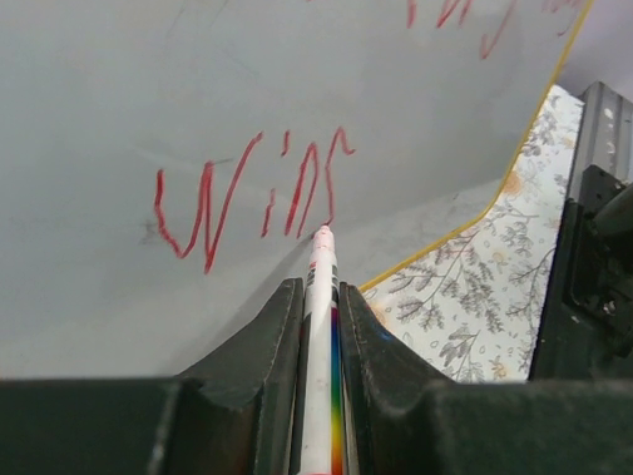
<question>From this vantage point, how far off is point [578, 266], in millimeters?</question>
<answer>Close to 399 mm.</answer>
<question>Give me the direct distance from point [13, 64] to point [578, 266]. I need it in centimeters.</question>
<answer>They're about 41.5 cm apart.</answer>
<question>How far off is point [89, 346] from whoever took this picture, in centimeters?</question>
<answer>14.1 cm.</answer>
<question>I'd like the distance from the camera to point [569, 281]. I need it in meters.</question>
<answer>The depth is 0.387 m.</answer>
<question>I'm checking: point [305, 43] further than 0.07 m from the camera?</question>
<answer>Yes.</answer>
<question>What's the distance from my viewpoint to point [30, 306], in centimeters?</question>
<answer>Around 12.0 cm.</answer>
